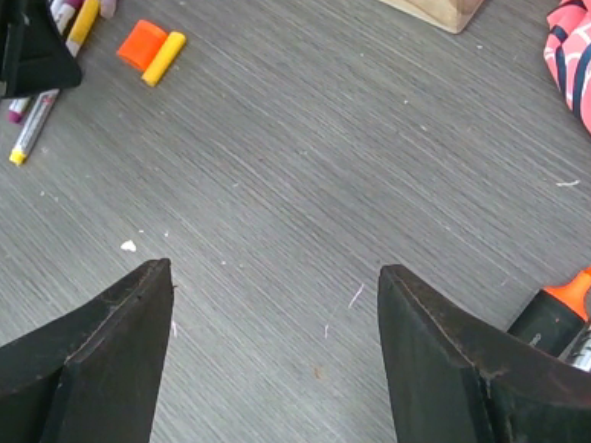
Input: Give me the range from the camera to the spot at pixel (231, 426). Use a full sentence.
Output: In camera coordinates, the spot at pixel (231, 426) has a depth of 34.9cm.
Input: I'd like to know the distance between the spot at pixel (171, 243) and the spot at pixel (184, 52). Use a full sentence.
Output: The spot at pixel (184, 52) lies at a distance from the spot at pixel (171, 243) of about 14.0cm.
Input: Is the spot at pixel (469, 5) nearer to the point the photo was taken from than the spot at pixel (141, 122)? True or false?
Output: true
